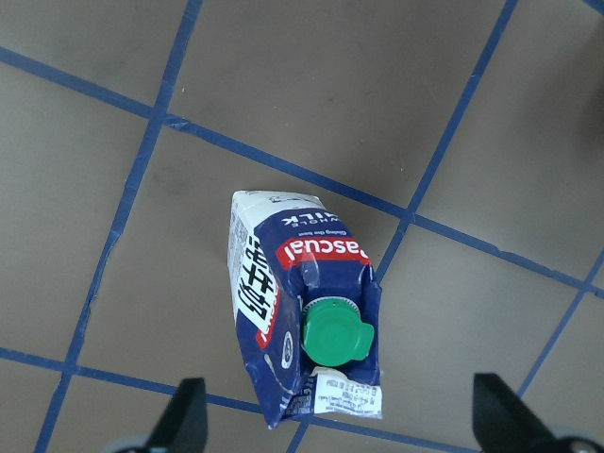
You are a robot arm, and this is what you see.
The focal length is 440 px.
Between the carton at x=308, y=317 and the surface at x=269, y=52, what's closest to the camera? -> carton at x=308, y=317
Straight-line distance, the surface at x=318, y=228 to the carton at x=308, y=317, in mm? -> 51
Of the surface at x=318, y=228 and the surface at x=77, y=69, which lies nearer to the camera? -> surface at x=318, y=228
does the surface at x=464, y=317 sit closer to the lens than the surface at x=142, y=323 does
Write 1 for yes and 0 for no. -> 0
